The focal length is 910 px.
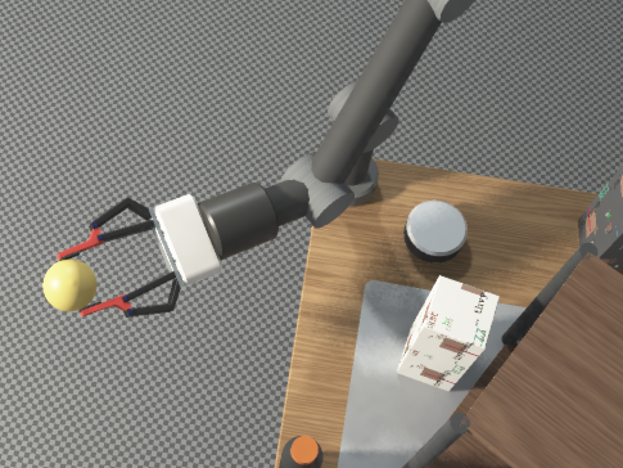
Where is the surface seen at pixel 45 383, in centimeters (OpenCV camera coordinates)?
(-54.1, 30.5, 182.4)

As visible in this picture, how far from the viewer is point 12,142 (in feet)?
6.698

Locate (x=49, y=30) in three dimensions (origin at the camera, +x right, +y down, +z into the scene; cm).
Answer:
(-63.1, -49.0, 217.0)

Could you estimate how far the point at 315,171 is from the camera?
1059 mm

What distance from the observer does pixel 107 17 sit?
86.48 inches

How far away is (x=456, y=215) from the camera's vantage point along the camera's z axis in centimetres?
126.7

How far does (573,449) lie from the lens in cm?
86.7

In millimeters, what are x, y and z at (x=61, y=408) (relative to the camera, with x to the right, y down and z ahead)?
(-505, 351, 1806)

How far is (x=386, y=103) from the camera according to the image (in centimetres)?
102.2

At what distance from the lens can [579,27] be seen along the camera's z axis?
228.0 cm

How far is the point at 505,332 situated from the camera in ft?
4.004

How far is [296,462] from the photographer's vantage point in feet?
3.351
